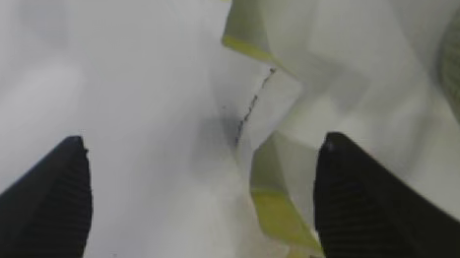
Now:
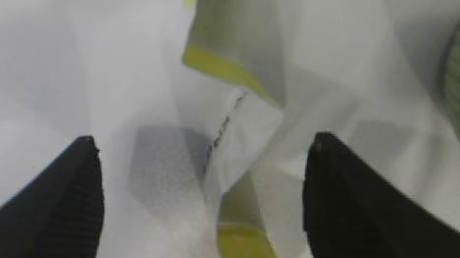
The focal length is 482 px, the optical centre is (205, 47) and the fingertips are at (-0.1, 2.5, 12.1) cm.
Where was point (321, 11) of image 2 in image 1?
[335, 3]
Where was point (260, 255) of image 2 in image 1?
[286, 212]
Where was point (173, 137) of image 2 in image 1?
[210, 113]
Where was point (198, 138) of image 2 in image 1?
[230, 113]
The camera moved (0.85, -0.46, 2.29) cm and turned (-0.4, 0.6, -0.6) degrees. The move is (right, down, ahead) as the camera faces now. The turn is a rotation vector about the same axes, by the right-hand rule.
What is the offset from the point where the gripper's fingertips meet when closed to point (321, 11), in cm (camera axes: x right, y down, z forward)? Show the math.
In image 1: (335, 3)
Lens distortion: small, but the point shifts too little to triangulate reliably
Depth by eye ≈ 13.6 cm
Right of the camera = (x − centre x) × depth / focal length = (321 − 205) × 13.6 / 482 = 3.3 cm
Down from the camera = (y − centre y) × depth / focal length = (11 − 47) × 13.6 / 482 = -1.0 cm
Offset = (right, down, depth) − fingertips = (3.3, -1.0, 13.6) − (-0.1, 2.5, 12.1) = (3.4, -3.5, 1.5) cm
Would the fingertips close on that exact spot? no
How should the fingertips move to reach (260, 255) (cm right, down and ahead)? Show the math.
In image 1: (286, 212)
Lens distortion: small
Corrected for the turn = (286, 212) rotated by (0.4, -0.6, 0.6) degrees = (279, 209)
Disparity in y = 209 − 255 = -46 px
Pixels from centre = 209 − 47 = 162 px
Depth = (focal length × move down − pixels from centre × move ahead) / disparity = (482 × (-0.46) − 162 × 2.29) / (-46) = (-221.72 − 370.98) / (-46) = -592.7 / (-46) = 12.9 cm
Right of the camera = (x − centre x) × depth / focal length = (260 − 205) × 12.9 / 482 = 1.5 cm
Down from the camera = (y − centre y) × depth / focal length = (255 − 47) × 12.9 / 482 = 5.6 cm
Offset = (right, down, depth) − fingertips = (1.5, 5.6, 12.9) − (-0.1, 2.5, 12.1) = (1.6, 3.1, 0.8) cm
Would the fingertips close on that exact spot? no
